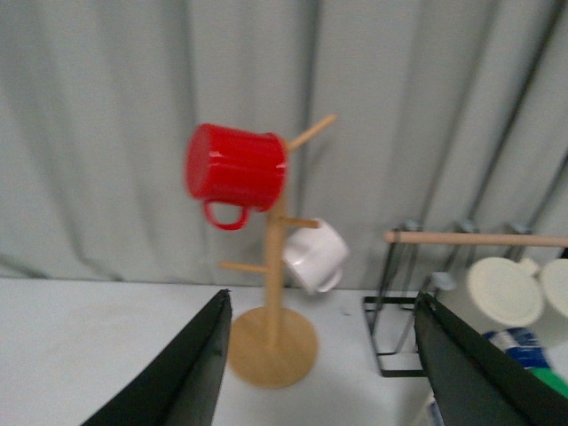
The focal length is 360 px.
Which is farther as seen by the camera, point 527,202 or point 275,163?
point 527,202

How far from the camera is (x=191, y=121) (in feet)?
1.298

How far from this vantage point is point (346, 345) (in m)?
0.485

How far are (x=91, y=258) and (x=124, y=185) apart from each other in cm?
16.7

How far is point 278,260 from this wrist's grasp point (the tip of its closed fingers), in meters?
0.285

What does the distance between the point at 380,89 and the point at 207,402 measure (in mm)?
350

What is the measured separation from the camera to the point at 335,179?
1.384ft

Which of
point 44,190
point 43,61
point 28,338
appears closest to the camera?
point 43,61

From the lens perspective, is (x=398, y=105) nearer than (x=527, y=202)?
Yes

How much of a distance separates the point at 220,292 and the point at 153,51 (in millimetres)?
333

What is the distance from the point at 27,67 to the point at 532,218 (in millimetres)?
619

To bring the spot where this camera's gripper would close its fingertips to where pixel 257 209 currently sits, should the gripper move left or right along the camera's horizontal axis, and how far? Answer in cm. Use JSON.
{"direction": "left", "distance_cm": 3.3}

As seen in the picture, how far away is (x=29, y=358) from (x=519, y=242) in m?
0.621

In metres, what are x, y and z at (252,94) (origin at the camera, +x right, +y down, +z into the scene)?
(-0.033, -0.129, 0.367)

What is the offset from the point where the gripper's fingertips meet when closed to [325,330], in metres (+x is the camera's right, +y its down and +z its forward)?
(0.050, 0.138, 0.403)

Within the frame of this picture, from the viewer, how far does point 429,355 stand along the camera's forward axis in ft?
0.295

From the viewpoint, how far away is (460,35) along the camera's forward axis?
0.346m

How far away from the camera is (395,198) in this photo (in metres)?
0.455

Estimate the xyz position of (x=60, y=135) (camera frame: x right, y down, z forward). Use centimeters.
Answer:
(-26.0, -9.7, 41.0)

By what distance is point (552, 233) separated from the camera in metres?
0.446

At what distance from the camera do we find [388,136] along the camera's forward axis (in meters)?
0.393

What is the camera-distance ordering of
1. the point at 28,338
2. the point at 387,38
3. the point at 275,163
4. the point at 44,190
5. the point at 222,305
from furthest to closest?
the point at 28,338 > the point at 44,190 > the point at 387,38 > the point at 275,163 > the point at 222,305

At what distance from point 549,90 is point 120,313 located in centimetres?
59.7

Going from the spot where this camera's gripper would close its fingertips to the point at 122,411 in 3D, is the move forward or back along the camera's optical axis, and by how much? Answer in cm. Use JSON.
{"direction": "back", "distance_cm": 4.2}

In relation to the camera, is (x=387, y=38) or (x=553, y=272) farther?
(x=553, y=272)

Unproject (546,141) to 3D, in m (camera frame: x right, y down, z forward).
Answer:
(0.289, -0.085, 0.386)

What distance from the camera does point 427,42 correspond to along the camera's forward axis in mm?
347
